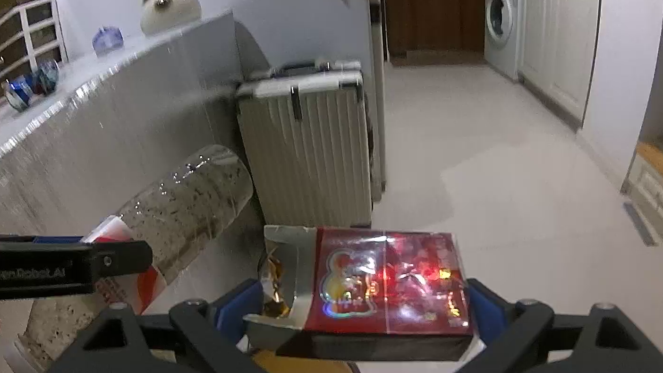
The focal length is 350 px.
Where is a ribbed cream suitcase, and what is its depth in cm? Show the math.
Location: (302, 126)
Edges: (248, 160), (369, 146)
Size in pixels = sqrt((369 - 248)**2 + (160 - 146)**2) = 122 px
True size ~ 34.1 cm
Distance = focal length * true size / size in pixels = 350 * 34.1 / 122 = 97.8 cm
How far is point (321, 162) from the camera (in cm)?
96.7
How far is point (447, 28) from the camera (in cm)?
282.1
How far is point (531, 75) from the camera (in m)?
2.053
